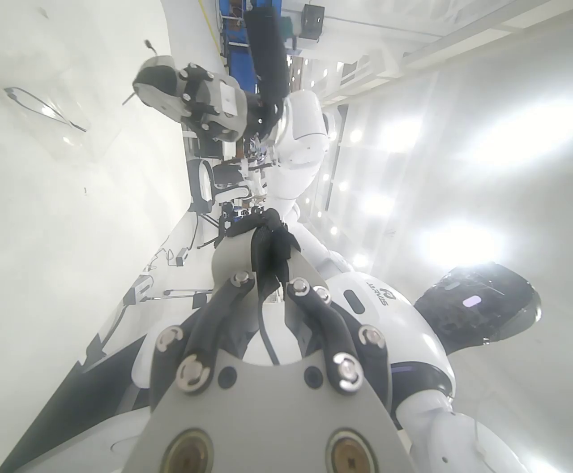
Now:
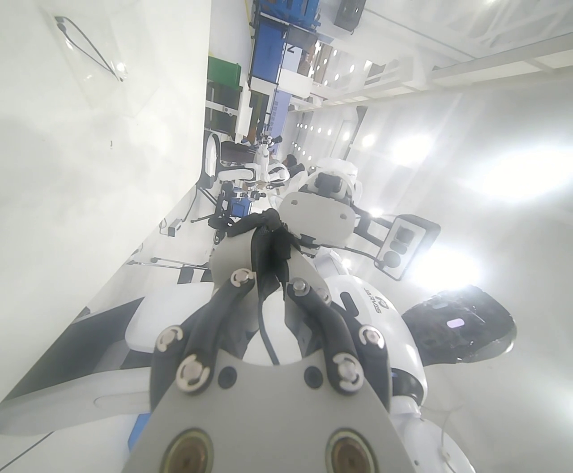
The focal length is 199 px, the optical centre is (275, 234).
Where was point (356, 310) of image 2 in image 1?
[361, 306]
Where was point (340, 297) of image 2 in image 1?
[343, 295]
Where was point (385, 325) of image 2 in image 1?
[395, 317]
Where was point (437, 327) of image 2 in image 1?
[453, 308]
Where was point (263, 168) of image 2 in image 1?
[257, 183]
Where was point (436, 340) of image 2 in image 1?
[455, 323]
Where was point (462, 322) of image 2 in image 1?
[478, 299]
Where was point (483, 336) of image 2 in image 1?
[504, 310]
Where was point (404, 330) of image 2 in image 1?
[417, 319]
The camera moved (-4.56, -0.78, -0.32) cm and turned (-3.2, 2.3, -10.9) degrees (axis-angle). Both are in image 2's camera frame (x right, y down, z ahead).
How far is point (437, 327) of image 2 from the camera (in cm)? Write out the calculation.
Match in image 1: (453, 308)
Lens distortion: small
With the camera's turn undone = (453, 308) rotated by (3.2, -2.3, 10.9) degrees = (420, 323)
Disparity in x = 420 - 437 = -17 px
Pixels from centre = 420 - 275 = 145 px
Depth = (focal length · move right - pixels from centre · move ahead) / disparity = (199 · (-4.56) - 145 · (-0.32)) / (-17) = (-907.44 - (-46.4)) / (-17) = -861.04 / (-17) = 50.6 cm
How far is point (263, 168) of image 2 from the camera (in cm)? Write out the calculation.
Match in image 1: (257, 183)
Lens distortion: small
With the camera's turn undone = (257, 183) rotated by (3.2, -2.3, 10.9) degrees = (260, 168)
Disparity in x = 260 - 263 = -3 px, too small to triangulate
Depth ≈ 268.4 cm
